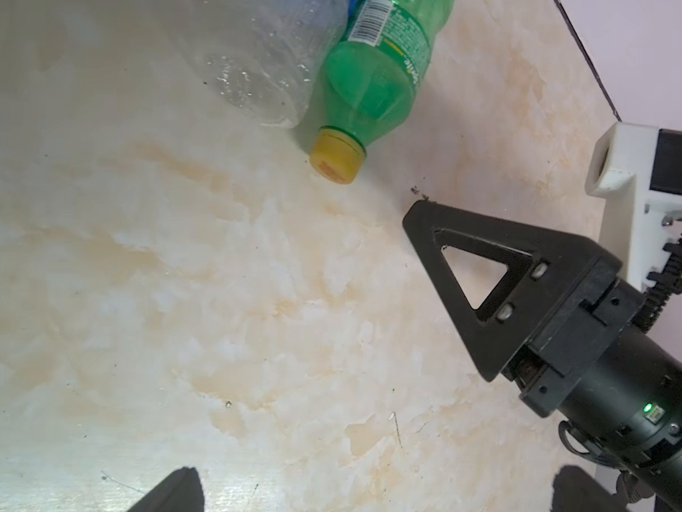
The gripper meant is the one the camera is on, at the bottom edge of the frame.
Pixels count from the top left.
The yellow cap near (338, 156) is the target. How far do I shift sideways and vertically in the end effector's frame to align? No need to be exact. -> 2 cm to the left / 5 cm up
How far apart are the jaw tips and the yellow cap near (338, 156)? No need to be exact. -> about 17 cm
